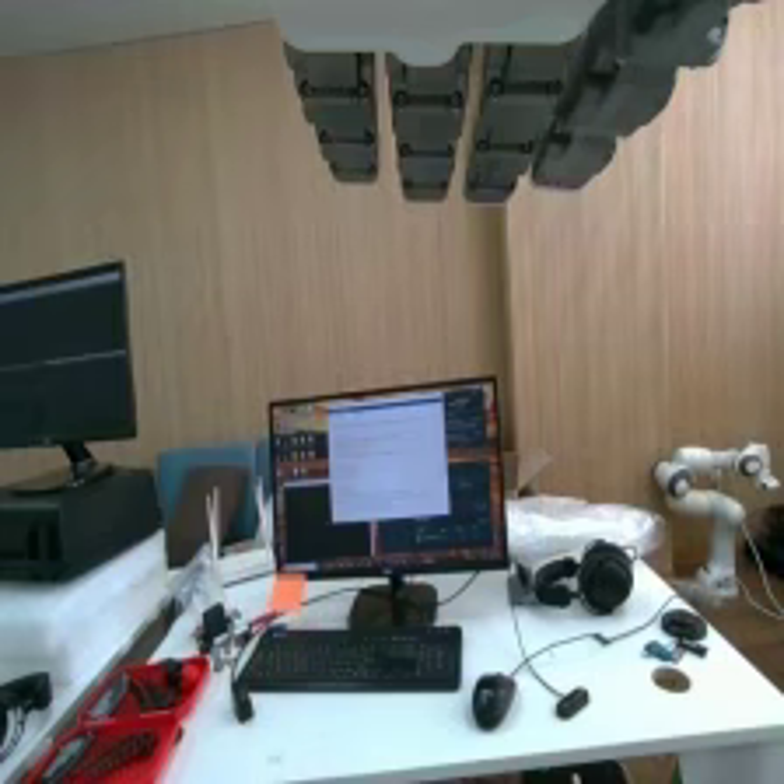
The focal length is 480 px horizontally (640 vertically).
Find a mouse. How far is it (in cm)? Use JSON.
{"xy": [491, 701], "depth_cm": 78.9}
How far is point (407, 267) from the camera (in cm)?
270.7
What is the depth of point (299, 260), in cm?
270.4
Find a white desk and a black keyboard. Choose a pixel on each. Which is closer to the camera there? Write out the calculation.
White desk: pixel (351, 726), depth ≈ 81.9 cm
Black keyboard: pixel (351, 659), depth ≈ 95.4 cm
Comparison: 81.9 < 95.4
Closer to the camera: white desk
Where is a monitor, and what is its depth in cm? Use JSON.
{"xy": [390, 474], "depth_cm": 110.2}
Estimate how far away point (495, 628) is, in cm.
102.1
